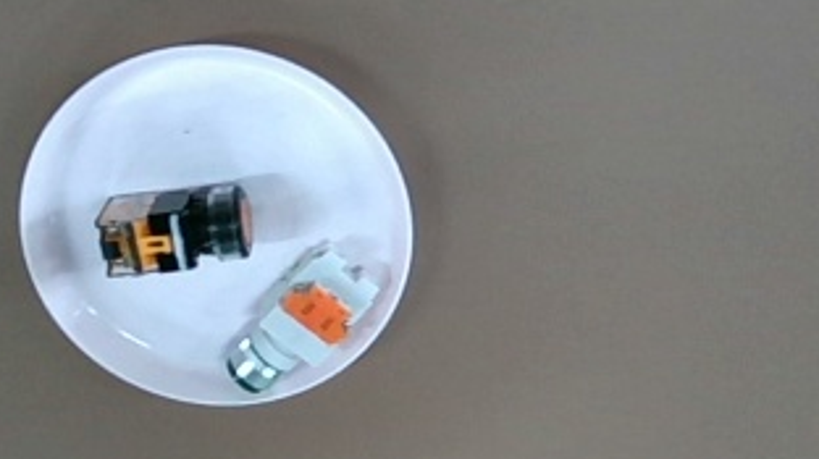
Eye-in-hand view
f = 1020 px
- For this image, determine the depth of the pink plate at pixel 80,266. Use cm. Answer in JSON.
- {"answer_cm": 50}
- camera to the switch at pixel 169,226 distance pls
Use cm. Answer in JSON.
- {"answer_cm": 46}
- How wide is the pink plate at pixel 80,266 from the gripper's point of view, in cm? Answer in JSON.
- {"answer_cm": 19}
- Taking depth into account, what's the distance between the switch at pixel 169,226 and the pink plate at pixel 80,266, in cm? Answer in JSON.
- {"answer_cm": 7}
